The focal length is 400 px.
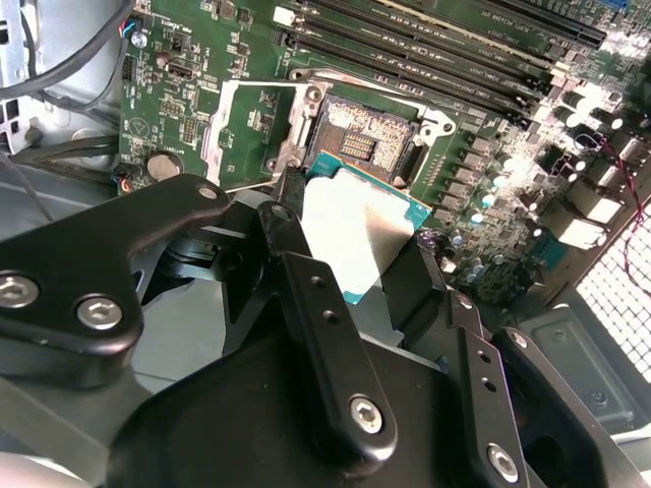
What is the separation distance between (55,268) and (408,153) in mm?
218

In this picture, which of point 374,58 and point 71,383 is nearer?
point 71,383

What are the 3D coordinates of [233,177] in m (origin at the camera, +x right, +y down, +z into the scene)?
(-0.059, -0.042, 0.263)

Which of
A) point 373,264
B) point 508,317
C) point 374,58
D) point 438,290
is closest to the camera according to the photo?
point 438,290

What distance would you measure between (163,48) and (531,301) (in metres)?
0.294

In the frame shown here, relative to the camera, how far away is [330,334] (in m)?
0.074

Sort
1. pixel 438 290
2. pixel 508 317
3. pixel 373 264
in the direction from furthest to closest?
pixel 508 317, pixel 373 264, pixel 438 290

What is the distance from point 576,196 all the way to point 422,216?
17.1cm

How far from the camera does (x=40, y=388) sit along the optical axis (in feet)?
0.190

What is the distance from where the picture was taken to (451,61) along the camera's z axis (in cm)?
22.0

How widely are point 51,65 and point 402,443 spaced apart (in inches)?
11.14

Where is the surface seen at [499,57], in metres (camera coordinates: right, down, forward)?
(0.096, -0.101, 0.219)

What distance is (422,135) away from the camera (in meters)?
0.242

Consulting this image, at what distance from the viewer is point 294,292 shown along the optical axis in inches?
3.22

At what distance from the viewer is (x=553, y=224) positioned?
0.858 ft

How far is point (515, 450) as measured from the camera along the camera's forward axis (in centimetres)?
6.9

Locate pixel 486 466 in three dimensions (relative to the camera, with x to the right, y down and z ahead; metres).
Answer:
(0.026, 0.036, 0.064)

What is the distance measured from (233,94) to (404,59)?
99mm

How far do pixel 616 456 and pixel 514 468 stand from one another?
35 mm

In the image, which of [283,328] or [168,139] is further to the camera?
[168,139]

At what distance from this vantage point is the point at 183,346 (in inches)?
9.16

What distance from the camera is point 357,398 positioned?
6.4 centimetres

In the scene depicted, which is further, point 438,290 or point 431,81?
point 431,81
